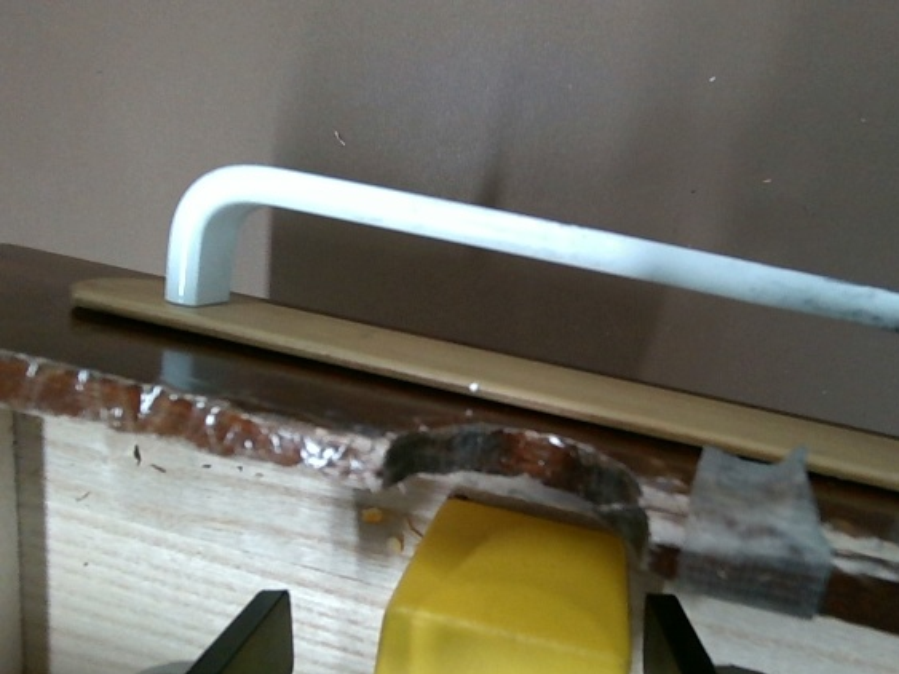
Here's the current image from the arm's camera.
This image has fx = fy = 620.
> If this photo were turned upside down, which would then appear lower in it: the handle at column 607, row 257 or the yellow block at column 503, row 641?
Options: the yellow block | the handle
the handle
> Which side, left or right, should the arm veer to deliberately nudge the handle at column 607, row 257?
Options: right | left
right
